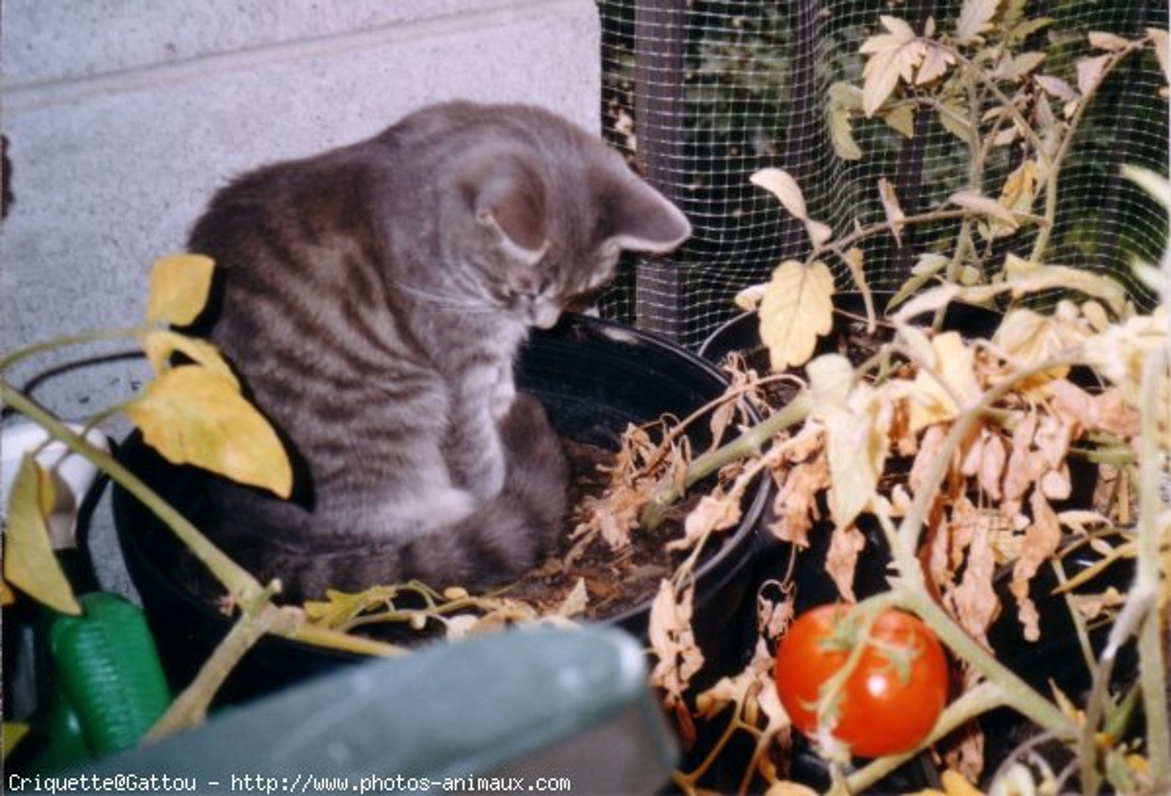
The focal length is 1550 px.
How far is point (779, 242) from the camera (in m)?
1.00
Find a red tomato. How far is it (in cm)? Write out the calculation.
Position in the image: (873, 685)
Edge pixels: (777, 650), (943, 705)
Span in the image = √((943 − 777)² + (705 − 650)²) = 175 px
True span ≈ 6.6 cm
Depth = focal length × true span / span in the image = 1550 × 6.6 / 175 = 58.5 cm
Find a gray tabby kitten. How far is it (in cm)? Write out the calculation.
Position in the image: (412, 340)
Edge pixels: (315, 594), (502, 106)
Span in the image = √((502 − 315)² + (594 − 106)²) = 523 px
True span ≈ 27.9 cm
Depth = focal length × true span / span in the image = 1550 × 27.9 / 523 = 82.7 cm
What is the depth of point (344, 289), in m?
0.82
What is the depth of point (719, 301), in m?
1.00
